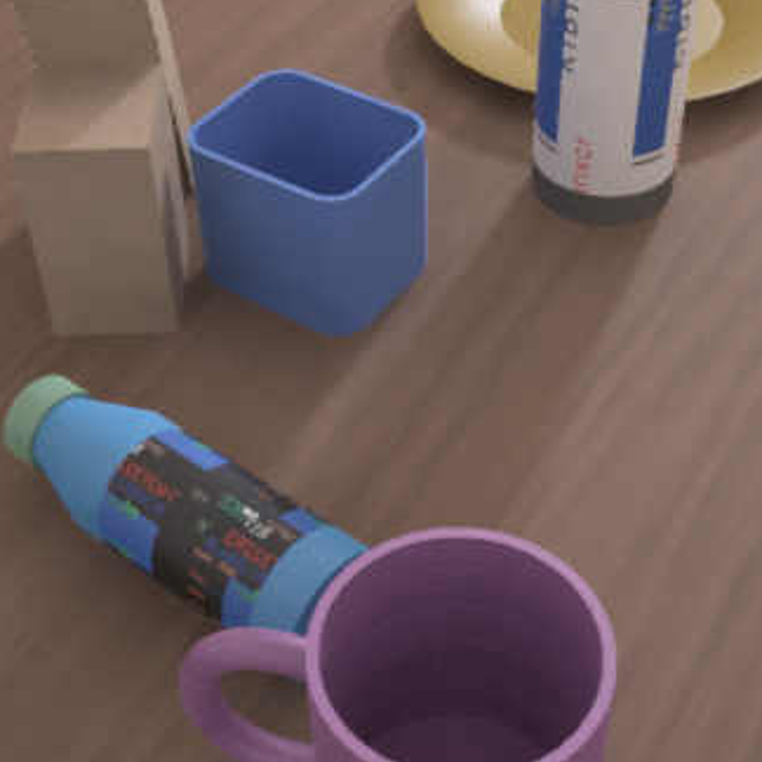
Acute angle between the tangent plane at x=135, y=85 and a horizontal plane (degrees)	0
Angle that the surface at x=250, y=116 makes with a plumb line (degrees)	0
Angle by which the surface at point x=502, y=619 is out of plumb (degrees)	0
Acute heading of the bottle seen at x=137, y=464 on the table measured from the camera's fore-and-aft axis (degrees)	49
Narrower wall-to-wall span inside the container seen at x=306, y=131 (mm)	58
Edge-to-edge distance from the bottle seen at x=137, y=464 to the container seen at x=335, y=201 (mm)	84
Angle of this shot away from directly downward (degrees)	45
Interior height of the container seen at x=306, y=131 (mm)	61
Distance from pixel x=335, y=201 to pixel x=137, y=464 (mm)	119
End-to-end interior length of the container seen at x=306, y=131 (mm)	71
